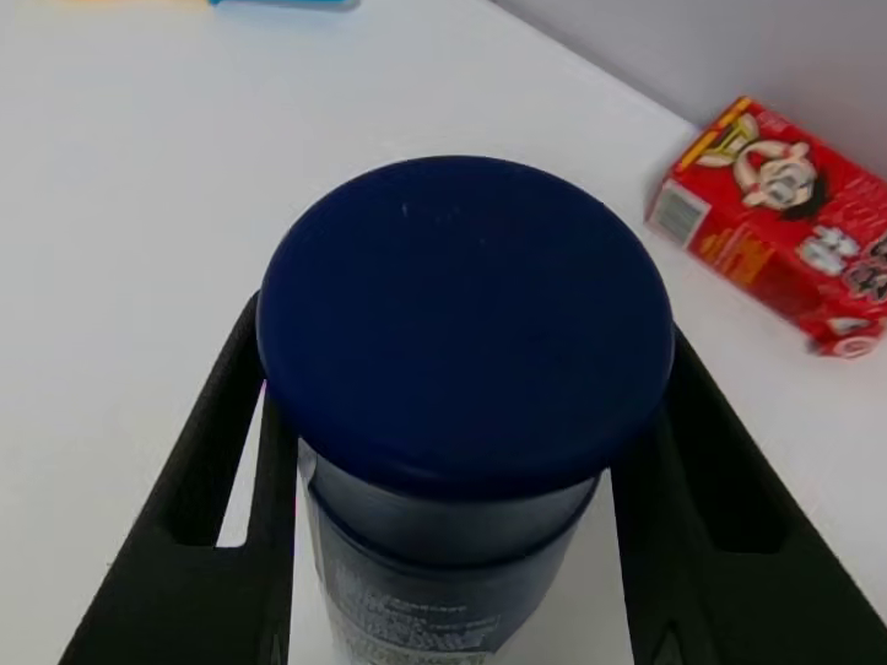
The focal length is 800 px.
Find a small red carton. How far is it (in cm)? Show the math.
Pixel: (796, 226)
Endpoints: (753, 297), (846, 157)
Apparent size = √((846 - 753)² + (297 - 157)²) = 168 px
Real size ≈ 6.0 cm
Distance from the camera = focal length · real size / apparent size = 800 · 6.0 / 168 = 28.6 cm
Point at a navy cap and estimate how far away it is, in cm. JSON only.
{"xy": [465, 318], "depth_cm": 10.8}
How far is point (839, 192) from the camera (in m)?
0.287
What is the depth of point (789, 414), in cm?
29.1
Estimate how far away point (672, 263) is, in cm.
32.4
